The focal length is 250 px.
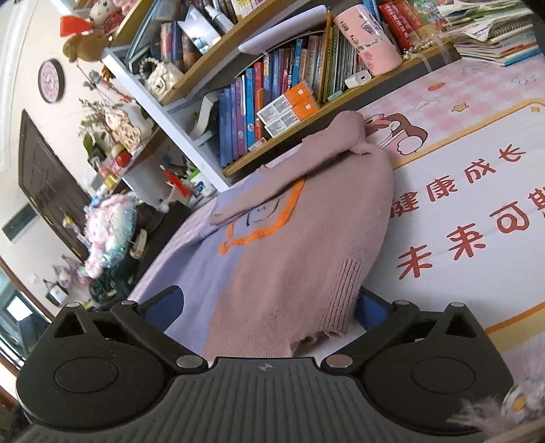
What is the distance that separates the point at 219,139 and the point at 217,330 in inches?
28.82

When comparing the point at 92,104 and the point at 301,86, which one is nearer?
the point at 301,86

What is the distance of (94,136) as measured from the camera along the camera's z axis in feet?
3.710

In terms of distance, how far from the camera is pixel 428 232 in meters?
0.148

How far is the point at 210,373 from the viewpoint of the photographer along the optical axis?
5.2cm

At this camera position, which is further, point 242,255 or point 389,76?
point 389,76

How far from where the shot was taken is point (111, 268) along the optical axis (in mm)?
706

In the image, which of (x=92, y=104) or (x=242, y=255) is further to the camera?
(x=92, y=104)

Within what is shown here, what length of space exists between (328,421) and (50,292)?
2.844m

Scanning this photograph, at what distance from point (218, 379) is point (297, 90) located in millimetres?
611

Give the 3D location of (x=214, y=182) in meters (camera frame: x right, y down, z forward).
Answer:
(-0.148, -0.134, 0.737)

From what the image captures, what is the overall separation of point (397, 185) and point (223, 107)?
60.9 cm

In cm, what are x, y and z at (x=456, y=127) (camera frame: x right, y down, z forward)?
(20.7, -10.8, 20.0)

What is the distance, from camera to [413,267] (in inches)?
5.46

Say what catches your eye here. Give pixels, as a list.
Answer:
- ribbed hem (344,290)

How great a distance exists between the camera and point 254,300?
0.211 m

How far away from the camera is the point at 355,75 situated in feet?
1.543

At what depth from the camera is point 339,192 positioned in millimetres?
259
